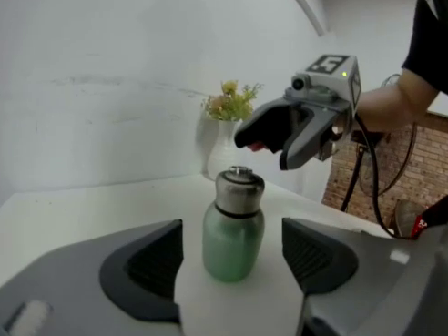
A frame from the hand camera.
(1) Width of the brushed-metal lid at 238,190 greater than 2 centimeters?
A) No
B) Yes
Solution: B) Yes
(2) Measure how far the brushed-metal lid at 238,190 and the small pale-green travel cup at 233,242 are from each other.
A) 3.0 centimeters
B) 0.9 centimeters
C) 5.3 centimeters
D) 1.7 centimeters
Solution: C) 5.3 centimeters
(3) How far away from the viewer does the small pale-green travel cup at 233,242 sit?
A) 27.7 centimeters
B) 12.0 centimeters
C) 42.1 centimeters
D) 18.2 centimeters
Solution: B) 12.0 centimeters
